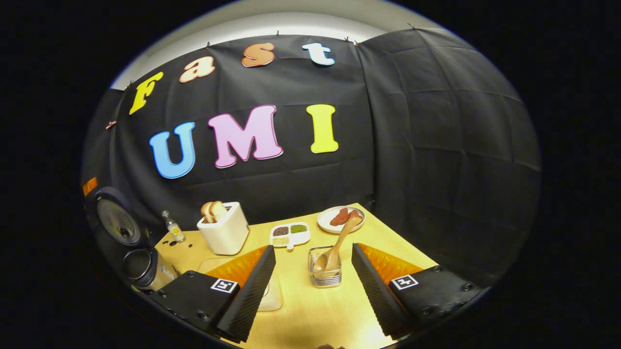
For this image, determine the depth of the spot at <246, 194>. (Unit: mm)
about 776 millimeters

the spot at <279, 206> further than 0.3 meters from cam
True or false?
true

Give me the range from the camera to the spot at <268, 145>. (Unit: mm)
about 776 millimeters

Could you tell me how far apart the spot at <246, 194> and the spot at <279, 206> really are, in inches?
about 7.8 inches

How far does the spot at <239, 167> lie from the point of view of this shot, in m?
about 0.745 meters

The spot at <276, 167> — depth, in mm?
about 808 millimeters

